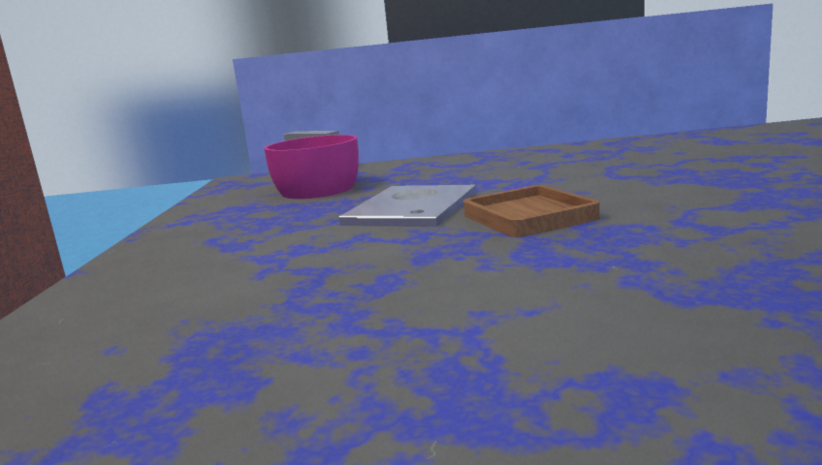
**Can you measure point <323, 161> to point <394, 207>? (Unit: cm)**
12.9 cm

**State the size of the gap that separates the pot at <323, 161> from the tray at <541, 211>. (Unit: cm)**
17.5 cm

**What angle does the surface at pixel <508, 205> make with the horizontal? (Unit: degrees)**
2 degrees

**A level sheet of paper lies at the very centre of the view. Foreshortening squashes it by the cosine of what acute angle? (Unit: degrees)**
74 degrees

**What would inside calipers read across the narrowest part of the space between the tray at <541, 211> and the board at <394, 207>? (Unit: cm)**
1.3 cm

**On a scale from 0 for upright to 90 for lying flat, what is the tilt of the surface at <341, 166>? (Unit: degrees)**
7 degrees

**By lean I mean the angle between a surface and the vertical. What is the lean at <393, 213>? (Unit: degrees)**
88 degrees

